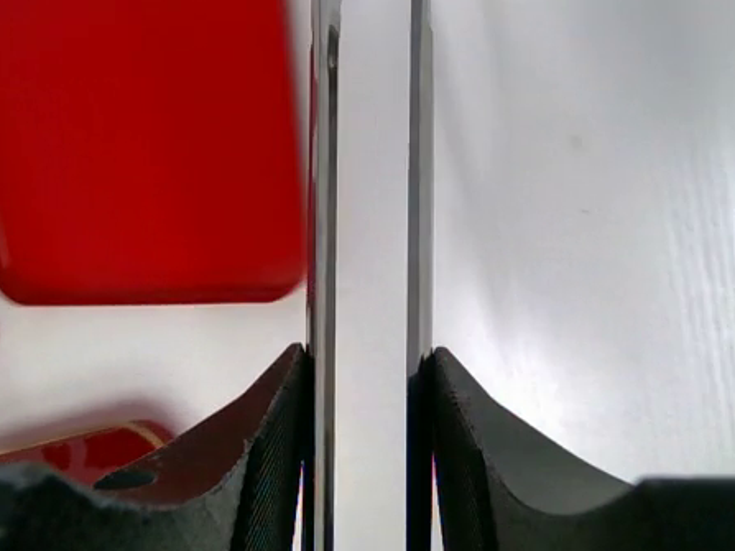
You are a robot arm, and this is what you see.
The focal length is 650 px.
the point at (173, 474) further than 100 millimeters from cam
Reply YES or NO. NO.
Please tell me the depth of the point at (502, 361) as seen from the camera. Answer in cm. It's roughly 28.4 centimeters from the lens.
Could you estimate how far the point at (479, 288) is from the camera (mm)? Close to 280 millimeters.
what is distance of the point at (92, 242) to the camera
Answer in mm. About 329 millimeters from the camera.
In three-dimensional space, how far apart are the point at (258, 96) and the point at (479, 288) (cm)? Looks like 13.0 centimeters.
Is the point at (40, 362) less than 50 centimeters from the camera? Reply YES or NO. YES.
